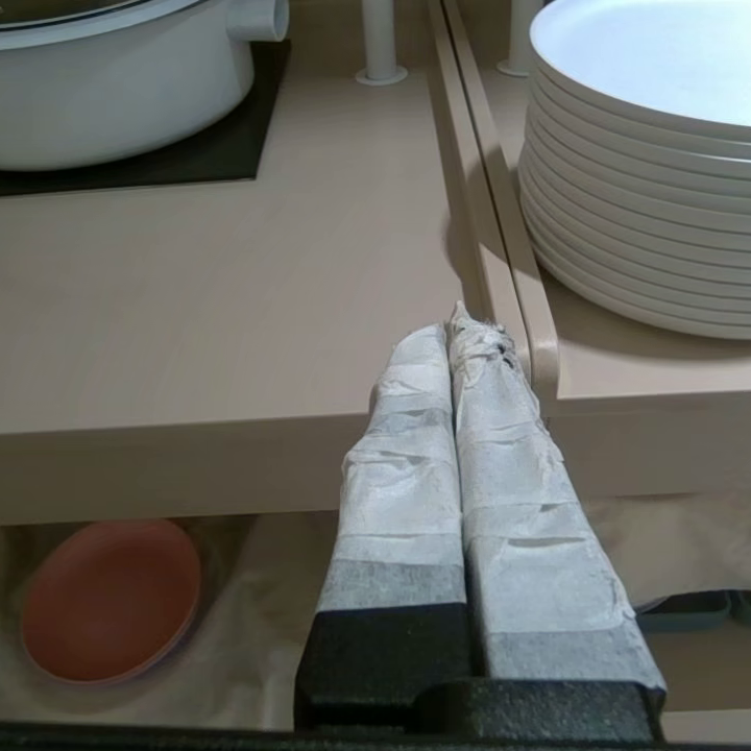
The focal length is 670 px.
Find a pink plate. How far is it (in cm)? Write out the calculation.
Position in the image: (114, 592)
Edges: (26, 601), (197, 601)
Apparent span = 197 − 26 = 171 px
Real span ≈ 18.9 cm
Distance = focal length × real span / apparent span = 670 × 18.9 / 171 = 74.1 cm
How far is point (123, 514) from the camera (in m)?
0.417
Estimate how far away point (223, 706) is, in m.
0.669
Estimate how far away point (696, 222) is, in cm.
32.3
